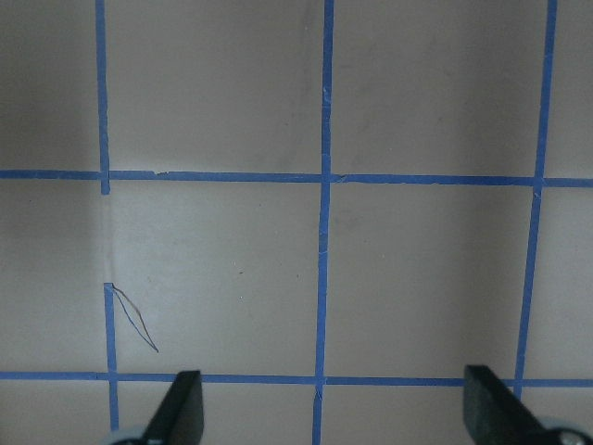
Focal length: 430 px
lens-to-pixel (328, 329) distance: 50.8 cm
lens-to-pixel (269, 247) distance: 49.4 cm
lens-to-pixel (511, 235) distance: 49.2 cm
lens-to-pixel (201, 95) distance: 46.9 cm
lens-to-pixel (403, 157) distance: 47.9 cm
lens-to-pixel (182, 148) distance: 47.7 cm
